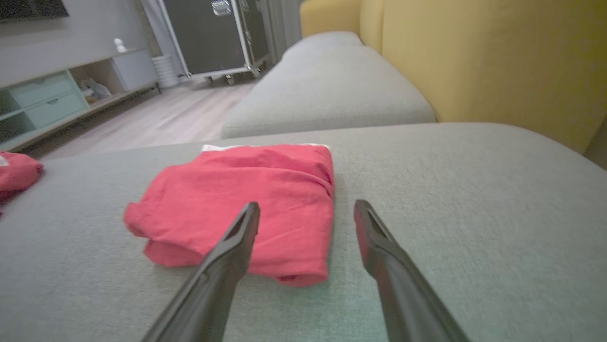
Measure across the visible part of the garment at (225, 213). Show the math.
Actual size ≈ 15.9 cm
Edge pixels: (126, 211), (332, 216)
Size in the image = √((332 − 126)² + (216 − 211)²) = 206 px
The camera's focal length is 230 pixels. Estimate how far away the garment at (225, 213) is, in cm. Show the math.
Depth = focal length × actual size / size in the image = 230 × 15.9 / 206 = 17.8 cm
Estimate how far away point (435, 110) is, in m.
0.575
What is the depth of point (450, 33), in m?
0.499
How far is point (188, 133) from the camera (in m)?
1.556
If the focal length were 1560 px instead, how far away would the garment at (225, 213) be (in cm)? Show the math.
Depth = focal length × actual size / size in the image = 1560 × 15.9 / 206 = 120.4 cm
